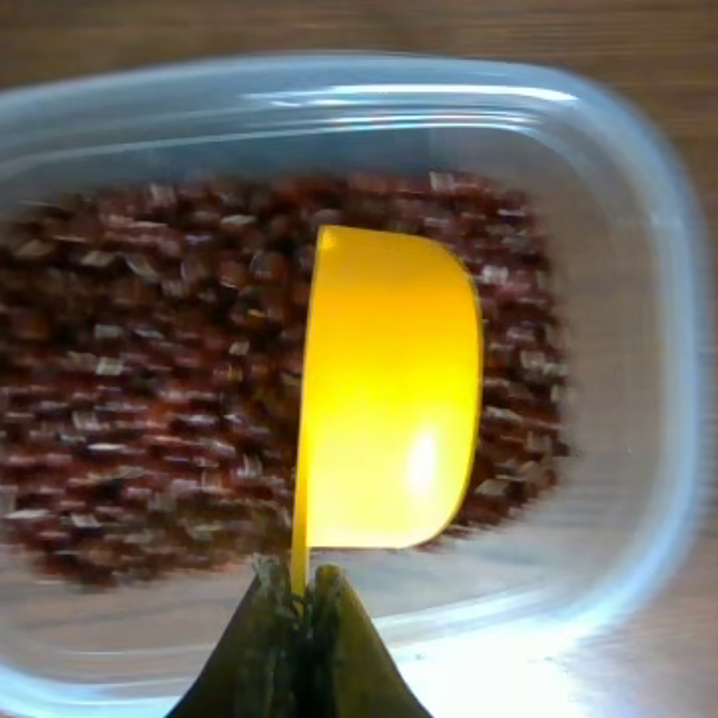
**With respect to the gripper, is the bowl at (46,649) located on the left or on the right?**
With the gripper as reference, the bowl sits to the left.

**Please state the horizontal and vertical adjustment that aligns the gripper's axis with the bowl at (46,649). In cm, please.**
The alignment correction needed for the bowl at (46,649) in the gripper's frame is 7.8 cm to the left and 8.6 cm down.

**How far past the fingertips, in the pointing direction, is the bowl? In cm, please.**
Along the tool axis, the bowl sits beyond the tool tip by 6.5 cm.

